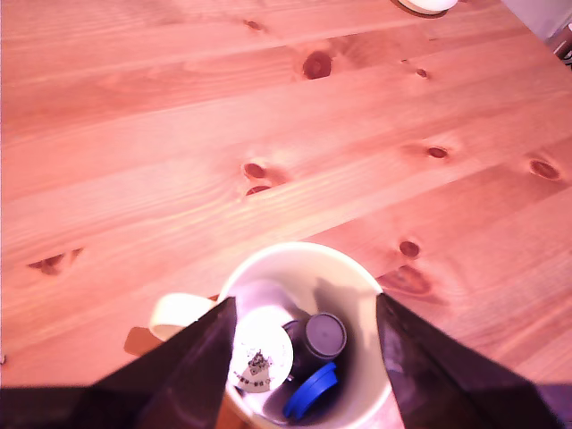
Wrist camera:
[INFO] the dark capsule located at (x=319, y=338) depth from viewpoint (inches): 8
[INFO] closest between the spot at pixel (x=5, y=361) and the spot at pixel (x=5, y=74): spot at pixel (x=5, y=361)
[INFO] farther from viewpoint the spot at pixel (x=416, y=23) vs the spot at pixel (x=441, y=346): spot at pixel (x=416, y=23)
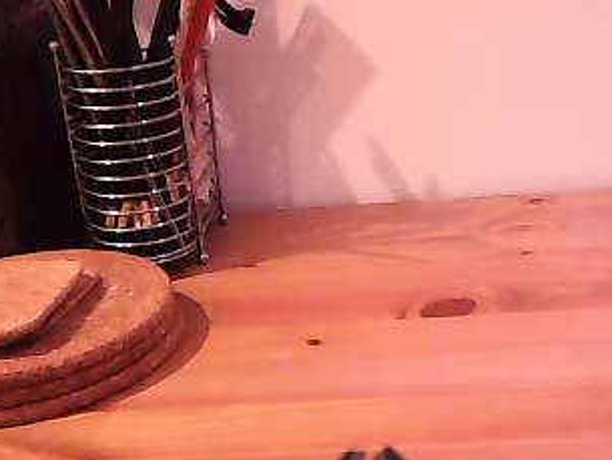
[INFO] the spot at pixel (x=492, y=320) depth from viewpoint (inches): 21
[INFO] closest between the spot at pixel (x=99, y=378) and the spot at pixel (x=289, y=312): spot at pixel (x=99, y=378)
